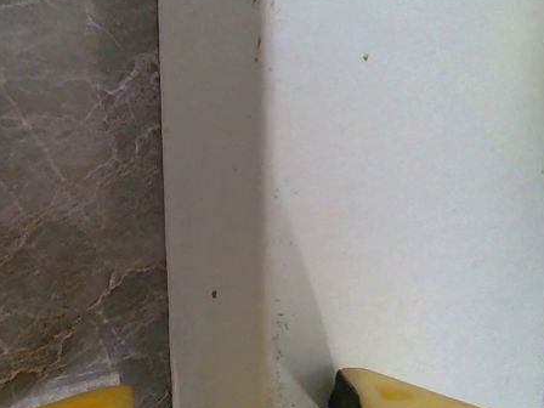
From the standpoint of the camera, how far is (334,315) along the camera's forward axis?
90 millimetres

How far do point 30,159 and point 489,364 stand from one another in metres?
0.123

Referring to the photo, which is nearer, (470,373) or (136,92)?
(136,92)

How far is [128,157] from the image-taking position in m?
0.104

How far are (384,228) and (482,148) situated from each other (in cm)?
3.4

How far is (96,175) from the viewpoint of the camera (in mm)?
100

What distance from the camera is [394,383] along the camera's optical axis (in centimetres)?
8.5

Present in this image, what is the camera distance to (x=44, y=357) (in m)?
0.098

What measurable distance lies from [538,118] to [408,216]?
0.051 metres

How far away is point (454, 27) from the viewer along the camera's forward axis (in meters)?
0.099

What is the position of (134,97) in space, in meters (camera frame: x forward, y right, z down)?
(0.103, -0.030, -0.023)

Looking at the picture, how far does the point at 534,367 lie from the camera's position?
0.145 m

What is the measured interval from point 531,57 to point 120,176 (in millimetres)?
99

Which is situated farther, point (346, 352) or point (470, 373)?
point (470, 373)

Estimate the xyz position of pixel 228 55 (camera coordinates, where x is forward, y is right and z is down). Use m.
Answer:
(0.082, -0.007, -0.025)

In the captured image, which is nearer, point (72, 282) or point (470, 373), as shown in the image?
point (72, 282)

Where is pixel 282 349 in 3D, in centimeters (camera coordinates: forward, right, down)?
(8.4, 0.2, 2.6)

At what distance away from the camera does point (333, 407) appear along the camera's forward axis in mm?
95

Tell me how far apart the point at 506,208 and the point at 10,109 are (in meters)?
0.115

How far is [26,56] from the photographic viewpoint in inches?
3.48

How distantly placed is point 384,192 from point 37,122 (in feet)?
0.228
